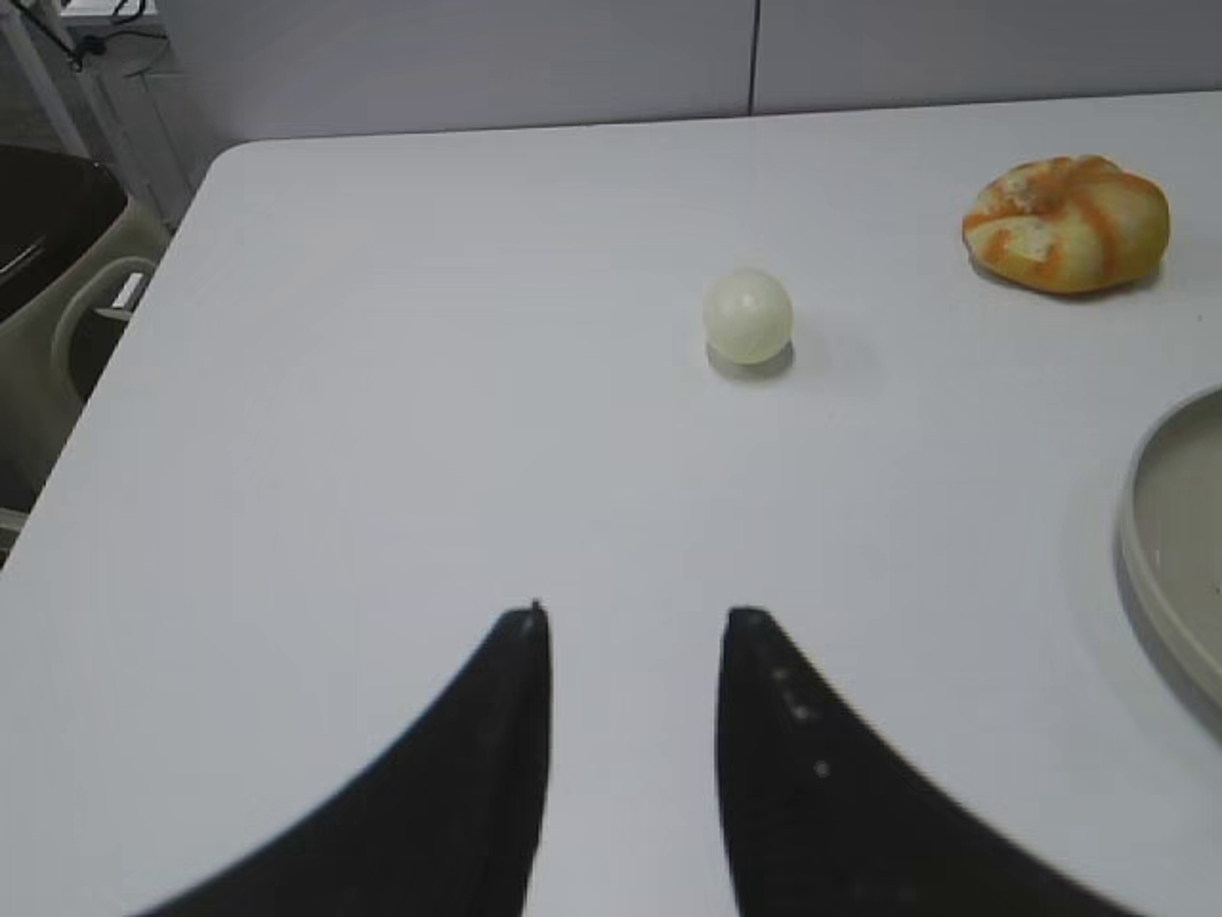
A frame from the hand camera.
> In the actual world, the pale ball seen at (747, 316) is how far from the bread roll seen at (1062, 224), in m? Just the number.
0.173
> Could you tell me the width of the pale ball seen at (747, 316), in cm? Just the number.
4.2
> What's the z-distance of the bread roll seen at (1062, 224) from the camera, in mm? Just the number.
474
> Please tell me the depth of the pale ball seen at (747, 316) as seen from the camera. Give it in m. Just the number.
0.440
